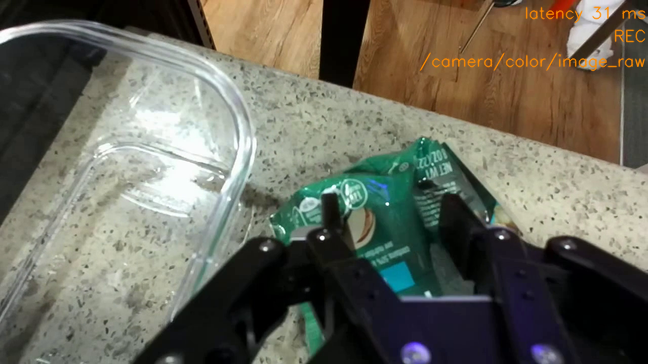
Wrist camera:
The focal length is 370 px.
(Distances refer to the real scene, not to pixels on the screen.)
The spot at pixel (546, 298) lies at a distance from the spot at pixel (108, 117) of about 0.250 m.
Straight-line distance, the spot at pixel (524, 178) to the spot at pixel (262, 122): 0.175 m.
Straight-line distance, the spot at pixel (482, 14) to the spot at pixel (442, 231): 1.511 m.
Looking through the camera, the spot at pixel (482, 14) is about 1.413 m away.
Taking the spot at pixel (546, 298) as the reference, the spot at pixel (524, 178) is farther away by 0.152 m.
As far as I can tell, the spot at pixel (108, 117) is 0.235 m from the camera.
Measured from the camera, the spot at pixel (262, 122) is 0.245 m away.
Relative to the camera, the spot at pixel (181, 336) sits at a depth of 0.082 m.
